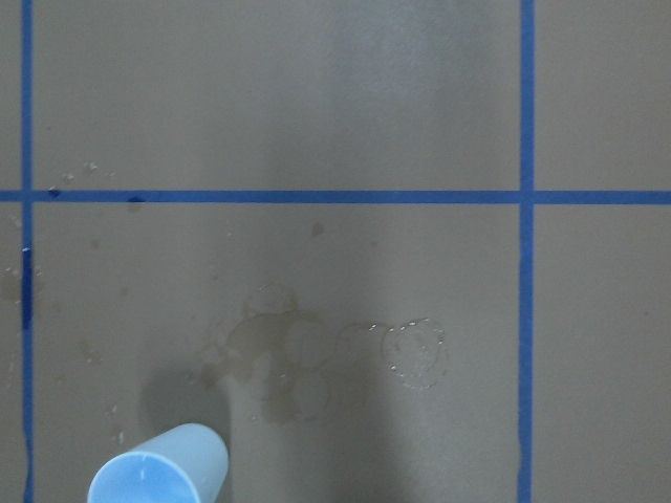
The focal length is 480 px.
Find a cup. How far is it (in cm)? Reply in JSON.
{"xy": [178, 466], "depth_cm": 30.1}
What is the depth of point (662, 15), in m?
0.342
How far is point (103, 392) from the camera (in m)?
0.395
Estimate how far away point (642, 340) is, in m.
0.346
